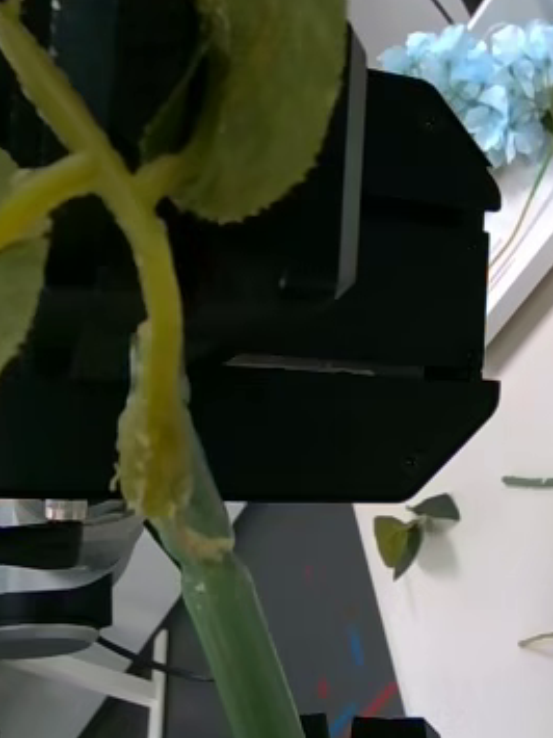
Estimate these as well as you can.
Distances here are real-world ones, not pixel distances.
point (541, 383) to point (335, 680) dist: 5.4ft
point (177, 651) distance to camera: 10.4ft
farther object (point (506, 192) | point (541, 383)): point (506, 192)
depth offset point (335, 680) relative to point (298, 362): 6.5ft
